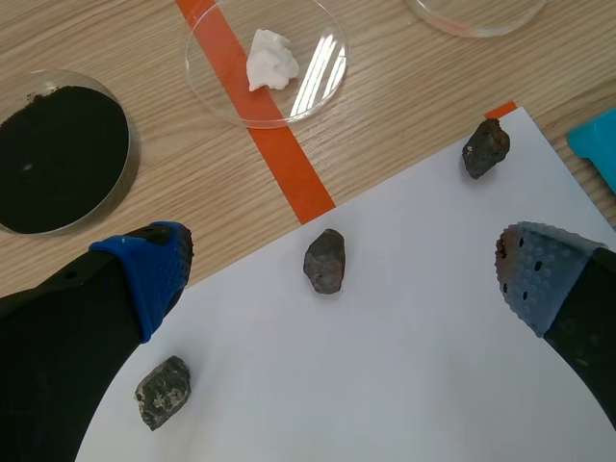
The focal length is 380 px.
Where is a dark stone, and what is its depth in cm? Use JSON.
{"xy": [323, 260], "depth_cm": 16.1}
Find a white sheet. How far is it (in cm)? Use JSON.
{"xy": [414, 365], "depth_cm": 17.7}
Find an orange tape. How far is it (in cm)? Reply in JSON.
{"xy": [304, 192], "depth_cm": 19.5}
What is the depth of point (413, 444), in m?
0.169
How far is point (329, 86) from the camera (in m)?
0.208
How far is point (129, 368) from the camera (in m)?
0.176
